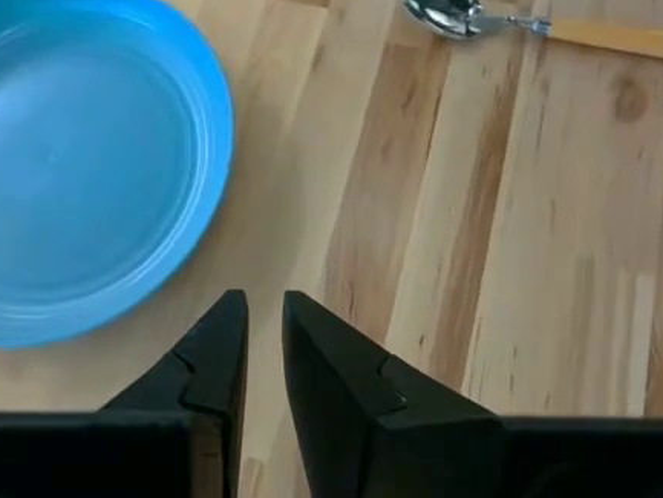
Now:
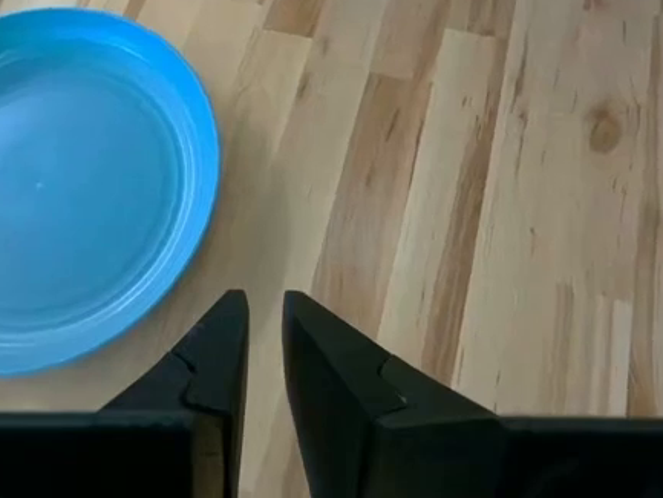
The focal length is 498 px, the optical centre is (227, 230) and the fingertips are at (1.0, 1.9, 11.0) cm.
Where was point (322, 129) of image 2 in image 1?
[337, 101]
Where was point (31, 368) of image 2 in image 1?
[46, 339]
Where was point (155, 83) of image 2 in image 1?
[167, 55]
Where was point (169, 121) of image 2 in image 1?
[182, 94]
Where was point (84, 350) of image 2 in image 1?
[98, 321]
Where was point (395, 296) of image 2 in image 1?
[411, 270]
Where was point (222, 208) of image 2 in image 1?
[236, 181]
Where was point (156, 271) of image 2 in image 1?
[171, 244]
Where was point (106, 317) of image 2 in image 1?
[119, 291]
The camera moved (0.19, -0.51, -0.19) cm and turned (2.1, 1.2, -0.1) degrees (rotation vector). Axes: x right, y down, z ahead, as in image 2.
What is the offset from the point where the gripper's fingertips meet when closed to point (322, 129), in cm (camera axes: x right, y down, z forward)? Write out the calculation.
Same point in image 1: (337, 101)
Lens distortion: small
Corrected for the turn = (337, 101) rotated by (-2.1, -1.2, 0.1) degrees = (325, 121)
Shift in y = 121 - 129 = -8 px, too small to triangulate
Depth ≈ 33.1 cm
Right of the camera = (x - centre x) * depth / focal length = (322 - 227) * 33.1 / 498 = 6.3 cm
Down from the camera = (y - centre y) * depth / focal length = (129 - 230) * 33.1 / 498 = -6.7 cm
Offset = (right, down, depth) - fingertips = (6.3, -6.7, 33.1) - (1.0, 1.9, 11.0) = (5.3, -8.6, 22.1) cm
Between the fingers? no
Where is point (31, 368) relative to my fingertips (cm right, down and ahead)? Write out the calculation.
Same point in image 1: (46, 339)
Lens distortion: small
Corrected for the turn = (46, 339) rotated by (-2.1, -1.2, 0.1) degrees = (32, 359)
Shift in y = 359 - 368 = -9 px, too small to triangulate
Depth ≈ 26.9 cm
Right of the camera = (x - centre x) * depth / focal length = (31 - 227) * 26.9 / 498 = -10.6 cm
Down from the camera = (y - centre y) * depth / focal length = (368 - 230) * 26.9 / 498 = 7.5 cm
Offset = (right, down, depth) - fingertips = (-10.6, 7.5, 26.9) - (1.0, 1.9, 11.0) = (-11.6, 5.6, 15.9) cm
Between the fingers? no
